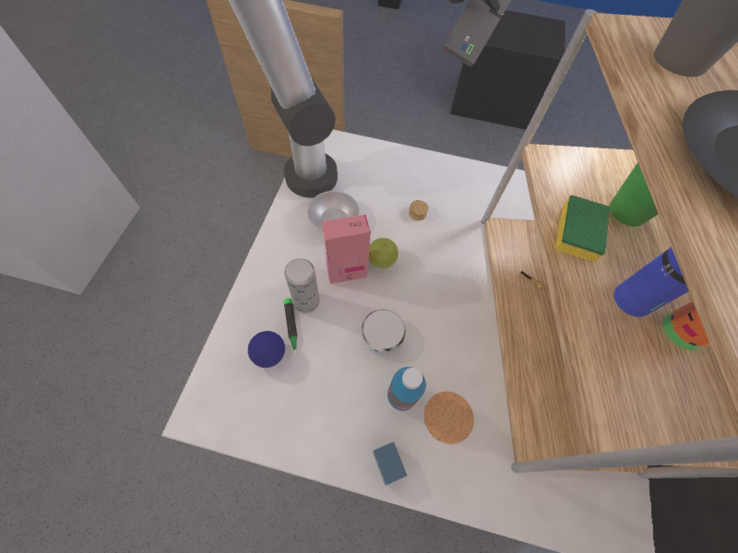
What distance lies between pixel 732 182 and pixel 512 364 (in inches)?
17.97

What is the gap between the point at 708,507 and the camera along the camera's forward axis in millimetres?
671

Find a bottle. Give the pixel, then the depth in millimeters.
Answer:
(406,388), 598 millimeters

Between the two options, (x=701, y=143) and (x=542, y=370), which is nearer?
(x=701, y=143)

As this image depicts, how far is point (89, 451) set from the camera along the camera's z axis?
1.380 meters

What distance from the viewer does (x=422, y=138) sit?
2198 mm

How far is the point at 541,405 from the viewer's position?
2.277 feet

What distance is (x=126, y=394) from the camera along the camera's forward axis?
58.10 inches

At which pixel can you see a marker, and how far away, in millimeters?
(291, 323), 748 millimeters

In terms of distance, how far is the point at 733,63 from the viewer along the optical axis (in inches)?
18.17

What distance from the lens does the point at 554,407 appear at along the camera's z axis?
693 millimetres

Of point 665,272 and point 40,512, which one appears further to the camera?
point 40,512

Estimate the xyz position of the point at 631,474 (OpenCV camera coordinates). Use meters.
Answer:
(0.452, 0.341, 0.662)

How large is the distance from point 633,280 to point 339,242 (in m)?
0.443

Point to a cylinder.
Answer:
(418, 210)

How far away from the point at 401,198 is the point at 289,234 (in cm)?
28.1

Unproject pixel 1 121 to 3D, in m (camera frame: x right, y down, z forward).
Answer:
(-1.143, -0.483, 1.196)

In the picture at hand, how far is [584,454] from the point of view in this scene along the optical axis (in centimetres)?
46.0

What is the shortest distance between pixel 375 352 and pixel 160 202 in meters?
1.659

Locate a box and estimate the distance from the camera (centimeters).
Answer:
(346, 248), 70.1 centimeters

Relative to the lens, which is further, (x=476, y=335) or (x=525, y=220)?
(x=525, y=220)
